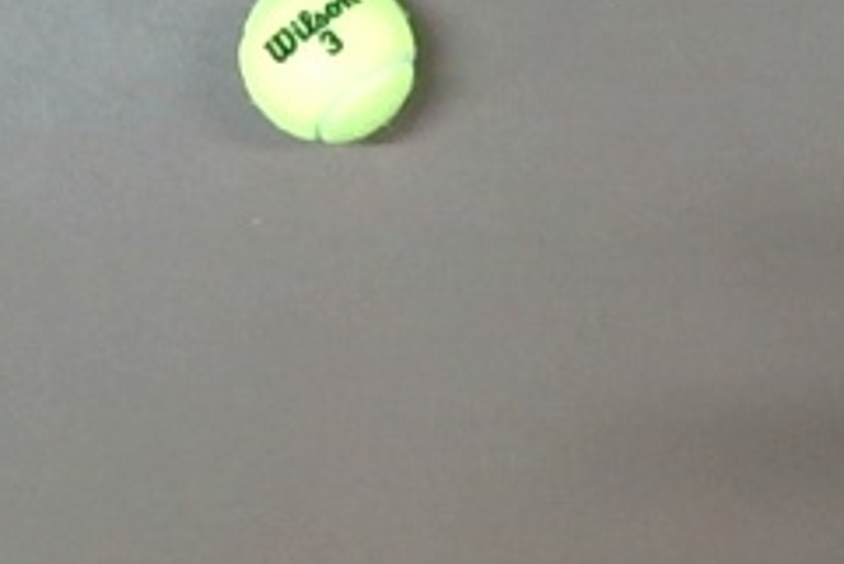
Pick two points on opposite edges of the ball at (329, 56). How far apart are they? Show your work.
Actual size ≈ 6.7 cm
Endpoints: (239, 56), (414, 56)
Size in pixels = 414 - 239 = 175 px
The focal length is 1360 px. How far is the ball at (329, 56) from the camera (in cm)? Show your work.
Depth = focal length * actual size / size in pixels = 1360 * 6.7 / 175 = 52.1 cm
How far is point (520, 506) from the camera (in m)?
0.61
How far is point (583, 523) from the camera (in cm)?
60.9
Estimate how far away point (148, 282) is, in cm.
59.0
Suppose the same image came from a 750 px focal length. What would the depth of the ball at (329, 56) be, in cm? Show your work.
Depth = focal length * actual size / size in pixels = 750 * 6.7 / 175 = 28.7 cm
